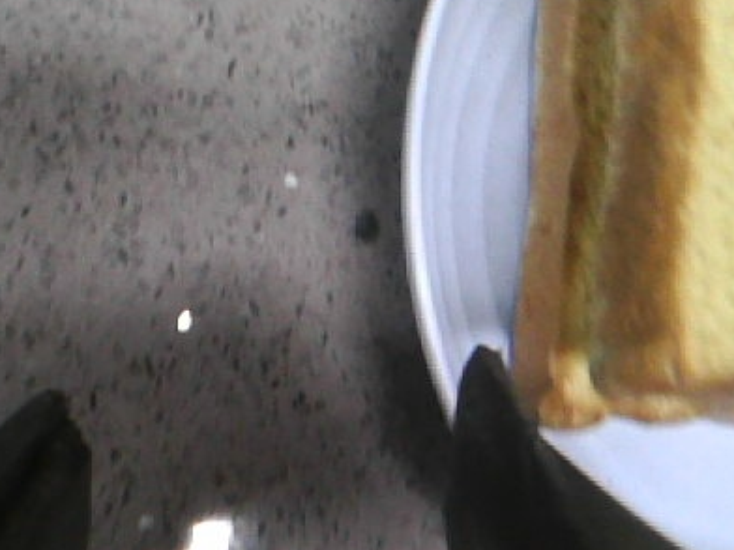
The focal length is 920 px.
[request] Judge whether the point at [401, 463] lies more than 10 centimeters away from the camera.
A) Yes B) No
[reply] A
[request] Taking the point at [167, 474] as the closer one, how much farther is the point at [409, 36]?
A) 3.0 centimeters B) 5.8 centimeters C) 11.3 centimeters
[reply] A
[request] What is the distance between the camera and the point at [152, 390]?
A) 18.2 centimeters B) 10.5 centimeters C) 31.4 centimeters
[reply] A
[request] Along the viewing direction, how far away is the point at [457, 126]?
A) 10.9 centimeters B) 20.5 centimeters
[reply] B
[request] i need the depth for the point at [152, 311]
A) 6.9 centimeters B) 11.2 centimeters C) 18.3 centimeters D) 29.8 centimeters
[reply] C
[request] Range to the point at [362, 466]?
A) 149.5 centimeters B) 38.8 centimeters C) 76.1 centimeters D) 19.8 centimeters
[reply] D
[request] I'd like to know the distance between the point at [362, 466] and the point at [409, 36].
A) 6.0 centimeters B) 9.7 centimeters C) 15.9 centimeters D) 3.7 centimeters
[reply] B
